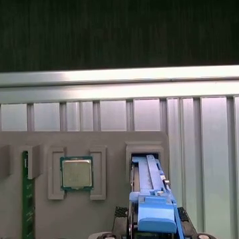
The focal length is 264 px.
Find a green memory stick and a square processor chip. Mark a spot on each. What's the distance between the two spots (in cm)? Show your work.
Green memory stick: pixel (26, 202), depth ≈ 28.4 cm
Square processor chip: pixel (76, 174), depth ≈ 29.1 cm
Offset in the image plane ≈ 6.1 cm
Depth offset = 29.1 − 28.4 = 0.7 cm
Distance = √(offset in the image plane² + depth offset²) = √(6.1² + 0.7²) = 6.1 cm
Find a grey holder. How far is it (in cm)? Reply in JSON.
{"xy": [108, 209], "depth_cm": 30.1}
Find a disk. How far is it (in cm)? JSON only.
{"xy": [151, 199], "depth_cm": 14.1}
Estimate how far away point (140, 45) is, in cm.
113.2
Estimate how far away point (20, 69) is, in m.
1.131
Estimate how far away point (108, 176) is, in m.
0.301
